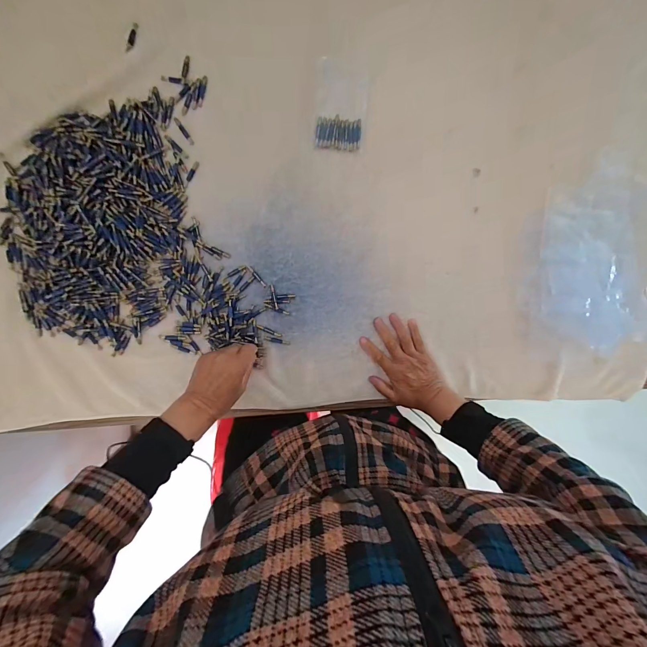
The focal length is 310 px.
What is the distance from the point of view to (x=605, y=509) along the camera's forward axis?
0.28 metres

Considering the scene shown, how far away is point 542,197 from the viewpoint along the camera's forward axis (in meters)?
0.49

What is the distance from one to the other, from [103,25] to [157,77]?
3.23 inches

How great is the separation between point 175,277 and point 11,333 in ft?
0.84

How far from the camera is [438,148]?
0.58 meters

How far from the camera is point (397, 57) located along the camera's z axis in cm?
56.4

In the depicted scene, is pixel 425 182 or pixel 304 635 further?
pixel 425 182

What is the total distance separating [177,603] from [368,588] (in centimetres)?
12.0

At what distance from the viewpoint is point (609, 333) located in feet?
1.73

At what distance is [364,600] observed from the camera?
5.84 inches

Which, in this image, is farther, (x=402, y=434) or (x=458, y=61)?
(x=458, y=61)

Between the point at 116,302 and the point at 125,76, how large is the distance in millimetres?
313

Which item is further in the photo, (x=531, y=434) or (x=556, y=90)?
(x=556, y=90)

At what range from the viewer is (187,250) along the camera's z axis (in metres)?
0.46

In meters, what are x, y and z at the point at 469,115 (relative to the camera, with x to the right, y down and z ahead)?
(0.255, -0.363, 0.538)

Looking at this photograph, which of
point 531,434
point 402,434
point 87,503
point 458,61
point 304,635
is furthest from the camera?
point 458,61

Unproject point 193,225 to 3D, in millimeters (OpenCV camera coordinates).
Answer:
(-194, -145, 459)

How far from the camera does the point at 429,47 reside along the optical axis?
1.772ft

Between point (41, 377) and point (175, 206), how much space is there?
33.4 centimetres

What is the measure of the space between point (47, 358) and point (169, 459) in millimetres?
288

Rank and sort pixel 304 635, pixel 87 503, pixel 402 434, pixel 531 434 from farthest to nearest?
pixel 402 434
pixel 531 434
pixel 87 503
pixel 304 635

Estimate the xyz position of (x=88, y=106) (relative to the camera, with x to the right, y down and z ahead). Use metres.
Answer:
(-0.321, -0.297, 0.421)

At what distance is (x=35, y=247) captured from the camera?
438mm
